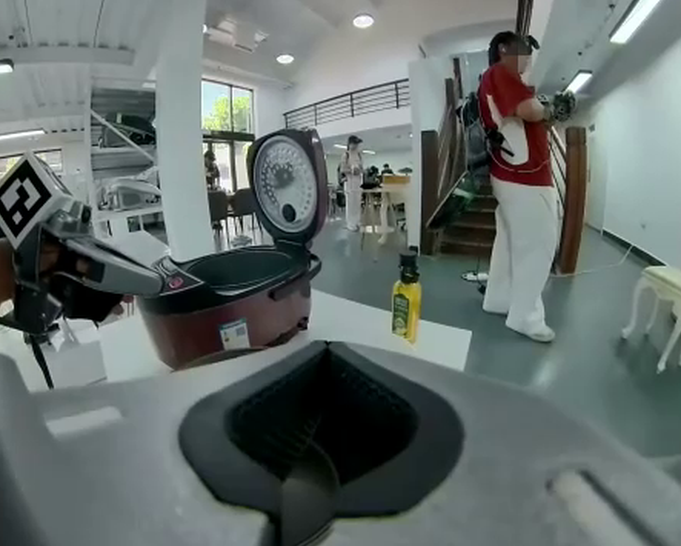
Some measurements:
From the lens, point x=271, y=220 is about 0.59 m away.
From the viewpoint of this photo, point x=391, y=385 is 0.08 m away.
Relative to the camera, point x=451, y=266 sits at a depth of 2.14 m.
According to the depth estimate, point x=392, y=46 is 4.15 m from the camera.
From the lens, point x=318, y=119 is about 6.22 m away.
